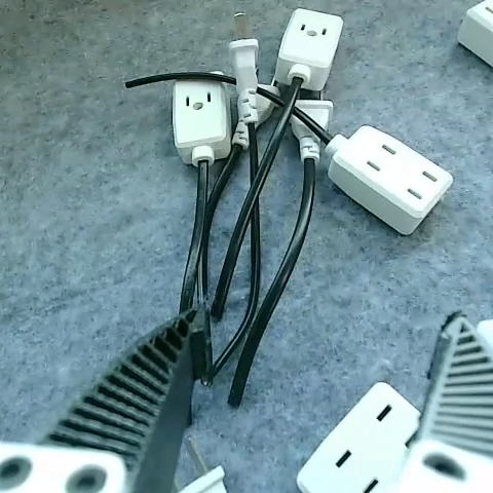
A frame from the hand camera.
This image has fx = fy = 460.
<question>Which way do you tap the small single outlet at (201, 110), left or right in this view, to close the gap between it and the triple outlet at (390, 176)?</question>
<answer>Right.</answer>
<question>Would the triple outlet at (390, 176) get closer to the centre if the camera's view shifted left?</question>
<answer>No.</answer>
